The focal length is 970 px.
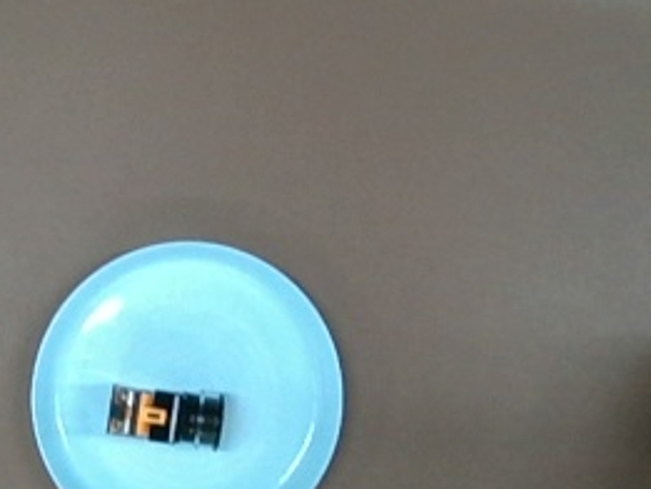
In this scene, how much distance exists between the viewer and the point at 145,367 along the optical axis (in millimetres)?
586

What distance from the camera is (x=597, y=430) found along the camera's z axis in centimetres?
62.7

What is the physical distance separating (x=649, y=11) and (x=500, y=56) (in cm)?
10.5

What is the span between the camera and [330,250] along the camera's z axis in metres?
0.61

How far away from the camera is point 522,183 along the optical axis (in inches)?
25.02

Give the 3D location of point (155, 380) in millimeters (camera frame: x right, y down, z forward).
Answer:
(-105, 83, 586)

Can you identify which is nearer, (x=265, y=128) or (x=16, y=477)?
(x=16, y=477)

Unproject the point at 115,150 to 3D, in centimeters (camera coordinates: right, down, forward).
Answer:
(-13.3, -5.9, 60.0)

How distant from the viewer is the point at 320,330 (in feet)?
1.94

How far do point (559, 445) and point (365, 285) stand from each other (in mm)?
157

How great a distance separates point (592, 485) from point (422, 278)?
6.55 inches

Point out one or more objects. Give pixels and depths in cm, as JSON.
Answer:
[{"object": "switch", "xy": [168, 420], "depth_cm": 55.1}]

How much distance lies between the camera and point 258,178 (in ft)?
2.01

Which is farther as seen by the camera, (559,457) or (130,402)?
(559,457)

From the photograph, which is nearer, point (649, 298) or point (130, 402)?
point (130, 402)

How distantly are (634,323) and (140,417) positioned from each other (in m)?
0.32

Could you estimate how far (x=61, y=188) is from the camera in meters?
0.59

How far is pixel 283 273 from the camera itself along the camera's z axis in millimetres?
608
